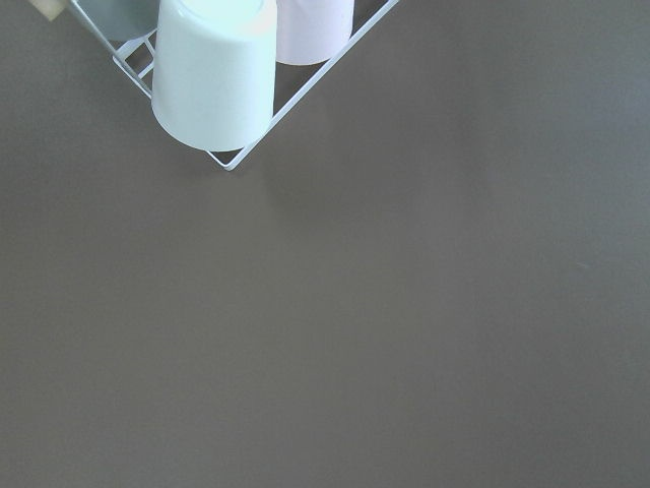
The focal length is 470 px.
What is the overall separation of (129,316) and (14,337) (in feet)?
0.298

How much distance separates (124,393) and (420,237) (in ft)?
0.855

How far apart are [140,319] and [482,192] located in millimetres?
289

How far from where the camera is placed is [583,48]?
0.391 metres

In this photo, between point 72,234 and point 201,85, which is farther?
point 72,234

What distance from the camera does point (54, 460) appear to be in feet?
1.174

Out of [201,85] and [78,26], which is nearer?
[201,85]

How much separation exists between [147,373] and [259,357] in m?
0.087

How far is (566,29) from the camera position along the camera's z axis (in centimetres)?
39.2

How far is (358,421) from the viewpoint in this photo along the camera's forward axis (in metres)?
0.365

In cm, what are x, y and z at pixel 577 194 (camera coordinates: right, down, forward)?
(20.3, -4.2, 38.1)

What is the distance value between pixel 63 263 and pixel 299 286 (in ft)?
0.610

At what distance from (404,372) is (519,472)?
116 mm

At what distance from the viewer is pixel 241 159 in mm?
380

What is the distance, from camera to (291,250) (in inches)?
14.75

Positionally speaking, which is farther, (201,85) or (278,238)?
(278,238)

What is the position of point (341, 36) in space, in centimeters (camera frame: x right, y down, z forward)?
(1.2, -16.0, 35.8)

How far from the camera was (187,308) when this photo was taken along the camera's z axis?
36.9 centimetres

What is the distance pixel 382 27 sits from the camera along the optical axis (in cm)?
39.0

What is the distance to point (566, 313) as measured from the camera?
37.5 cm

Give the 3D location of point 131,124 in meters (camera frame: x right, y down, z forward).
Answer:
(-0.156, -0.098, 0.380)
